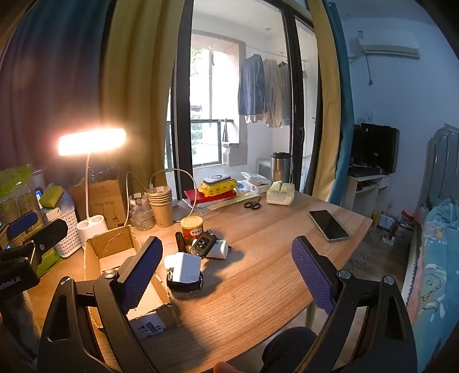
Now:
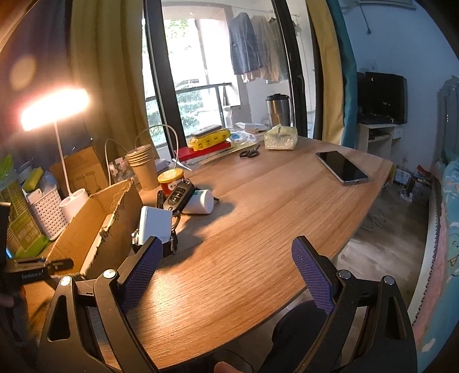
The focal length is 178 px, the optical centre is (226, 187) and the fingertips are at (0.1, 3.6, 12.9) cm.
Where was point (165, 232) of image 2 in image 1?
[195, 273]
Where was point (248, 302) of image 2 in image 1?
[261, 323]
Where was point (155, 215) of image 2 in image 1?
[188, 260]
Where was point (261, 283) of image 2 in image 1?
[269, 311]
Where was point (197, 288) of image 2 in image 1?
[223, 314]
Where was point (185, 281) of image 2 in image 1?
[213, 309]
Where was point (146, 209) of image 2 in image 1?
[182, 255]
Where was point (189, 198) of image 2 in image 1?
[212, 246]
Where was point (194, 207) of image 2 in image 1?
[215, 253]
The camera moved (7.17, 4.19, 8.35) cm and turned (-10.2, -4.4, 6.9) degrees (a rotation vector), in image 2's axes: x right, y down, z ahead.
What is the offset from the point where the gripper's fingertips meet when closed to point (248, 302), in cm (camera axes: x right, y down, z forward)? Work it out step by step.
Match in image 1: (261, 323)
Lens distortion: too large to triangulate
Depth by eye ≈ 16.0 cm
Right of the camera ≈ 2.4 cm
Down from the camera ≈ 12.3 cm
Offset = (right, down, depth) - fingertips = (2.4, 12.3, 16.0) - (0.1, 3.6, 12.9) = (2.3, 8.7, 3.1) cm
Between the fingers? no
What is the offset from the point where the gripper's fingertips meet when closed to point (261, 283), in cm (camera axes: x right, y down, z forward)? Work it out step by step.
Match in image 1: (269, 311)
Lens distortion: too large to triangulate
Depth by eye ≈ 17.8 cm
Right of the camera ≈ 4.0 cm
Down from the camera ≈ 10.9 cm
Offset = (right, down, depth) - fingertips = (4.0, 10.9, 17.8) - (0.1, 3.6, 12.9) = (3.9, 7.3, 4.9) cm
Between the fingers? no
